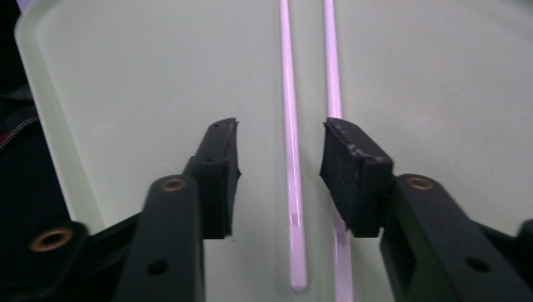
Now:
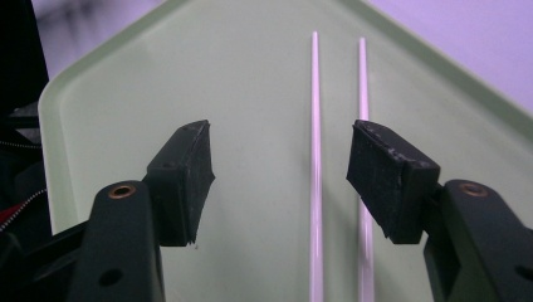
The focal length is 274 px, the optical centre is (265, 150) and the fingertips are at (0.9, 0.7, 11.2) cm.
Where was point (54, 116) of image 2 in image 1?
[35, 50]
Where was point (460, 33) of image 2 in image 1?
out of view
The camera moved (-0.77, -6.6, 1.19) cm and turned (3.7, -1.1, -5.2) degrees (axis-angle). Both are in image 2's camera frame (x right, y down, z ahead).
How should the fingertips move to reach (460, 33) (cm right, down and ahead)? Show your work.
Same point in image 1: out of view, so can't triangulate
Estimated depth: about 17.6 cm
Right of the camera: about 12.7 cm
Down from the camera: about -7.6 cm
From the fingertips = (right, down, depth) - fingertips = (12.7, -7.6, 17.6) - (0.9, 0.7, 11.2) = (11.8, -8.3, 6.4) cm
Is that point where the fingertips would close? no
